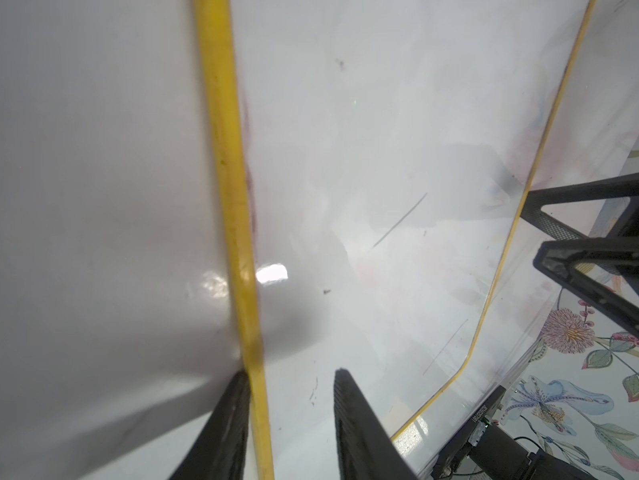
The spot at pixel (323, 461) sits 16.0 cm from the camera.
Comparing the spot at pixel (601, 194) with the spot at pixel (270, 283), the object at greater depth is the spot at pixel (601, 194).
The distance between the lens and the spot at pixel (354, 313) is 11.8 cm.
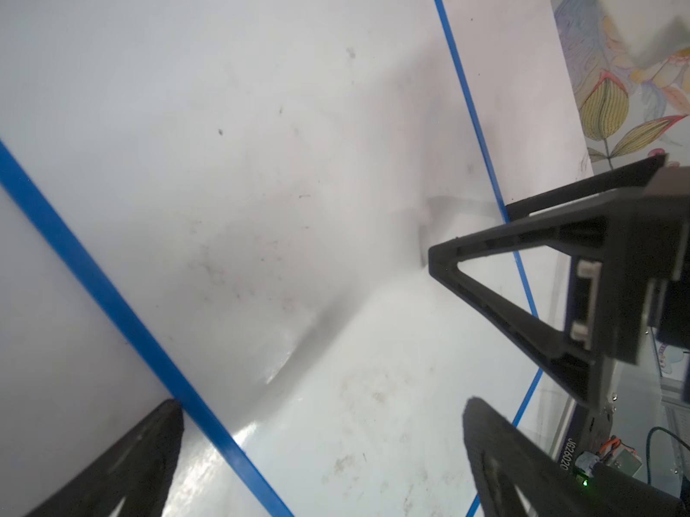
The spot at pixel (92, 80) sits 7.9 cm from the camera.
Comparing the spot at pixel (216, 430) with the spot at pixel (156, 454), the object at greater depth is the spot at pixel (216, 430).
The distance between the lens and the spot at pixel (411, 186) is 16.4 cm.
